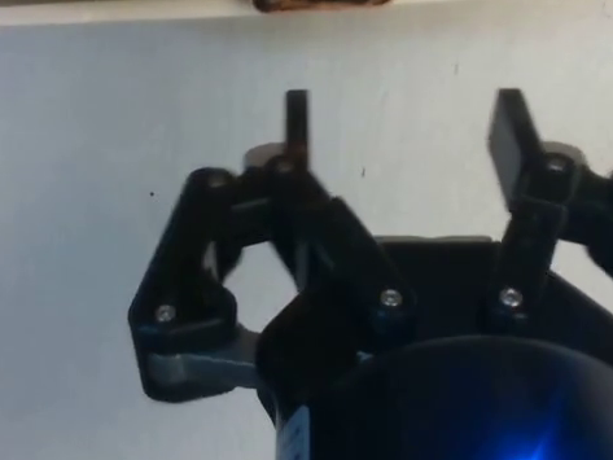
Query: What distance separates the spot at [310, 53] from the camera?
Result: 400 mm
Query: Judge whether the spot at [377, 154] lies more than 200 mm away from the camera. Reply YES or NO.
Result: YES
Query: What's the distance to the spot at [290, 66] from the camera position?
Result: 403 mm
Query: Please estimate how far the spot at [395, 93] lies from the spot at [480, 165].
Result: 61 mm
